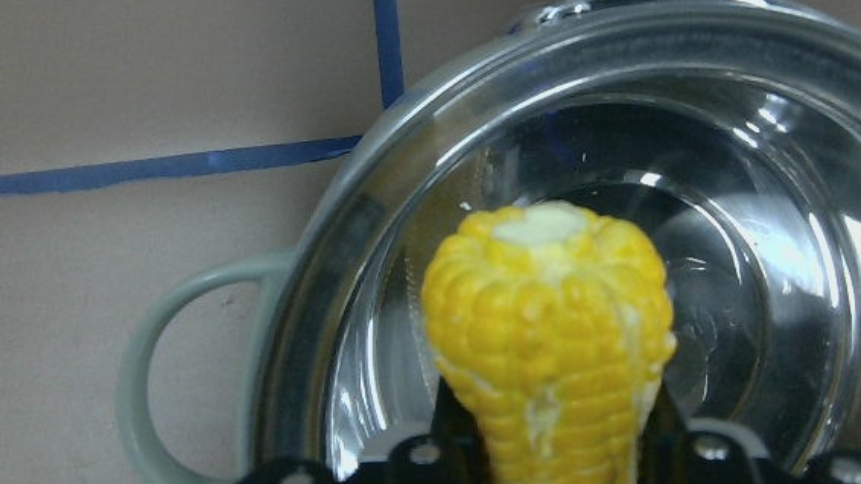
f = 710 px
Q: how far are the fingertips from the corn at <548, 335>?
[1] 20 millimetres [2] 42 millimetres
[2]
